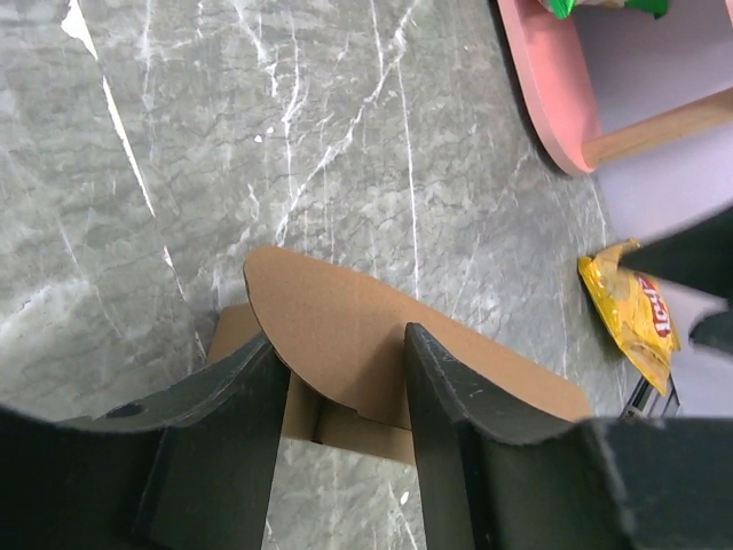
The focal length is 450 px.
Looking through the camera, the surface at (505, 317) is about 0.385 m away.
In this image, the depth of the surface at (675, 386) is roughly 0.674 m.
The distance between the lens and the surface at (384, 149) is 0.314 m.
For the surface at (183, 469) versus the surface at (307, 88), the deeper object is the surface at (307, 88).
